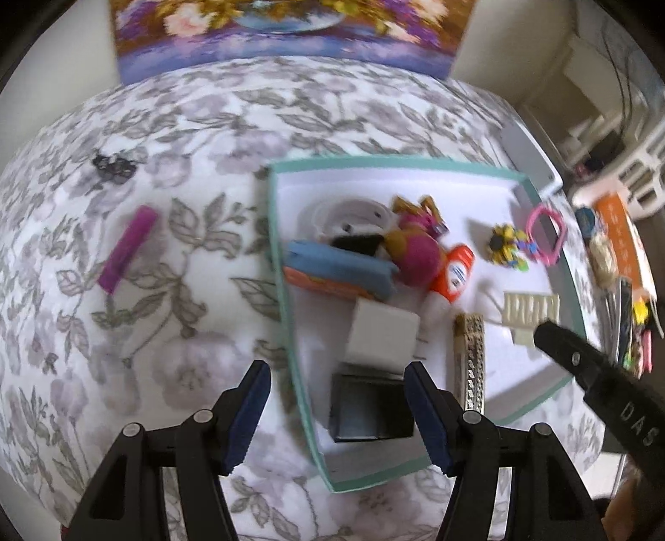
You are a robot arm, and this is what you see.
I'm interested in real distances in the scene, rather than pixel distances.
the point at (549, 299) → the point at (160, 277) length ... 30.4 centimeters
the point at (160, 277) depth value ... 17.2 centimeters
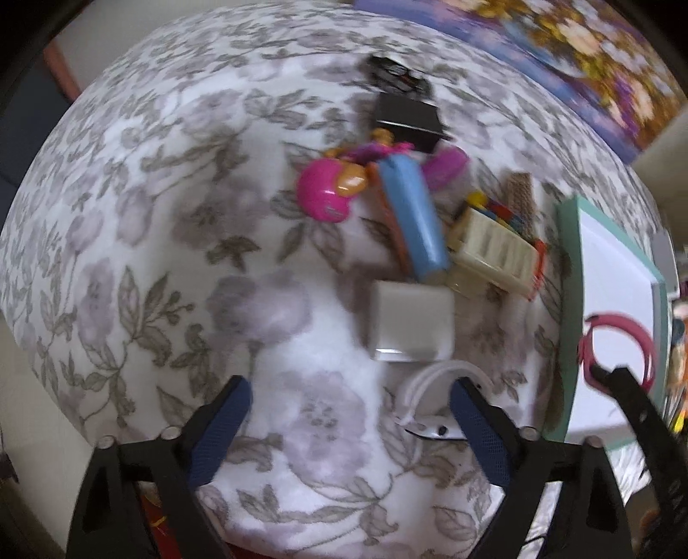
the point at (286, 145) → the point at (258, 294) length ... 11.3 centimeters
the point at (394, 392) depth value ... 14.9 centimeters
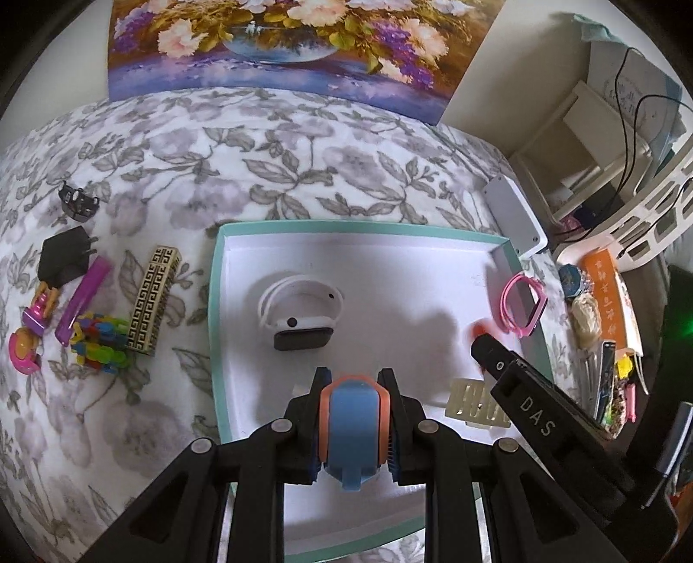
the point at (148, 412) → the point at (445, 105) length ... 53.4 centimeters
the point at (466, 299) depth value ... 24.0 centimeters
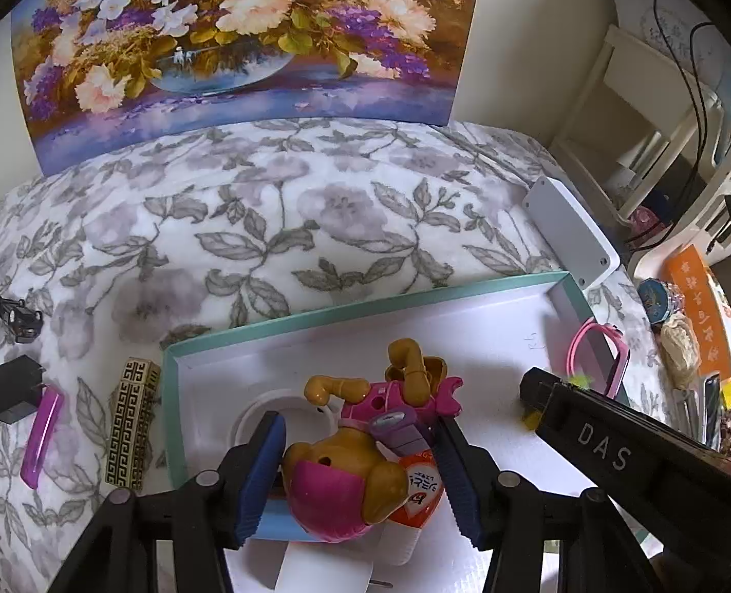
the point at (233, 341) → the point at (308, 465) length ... 9.7 centimeters
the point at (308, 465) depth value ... 8.6 centimeters
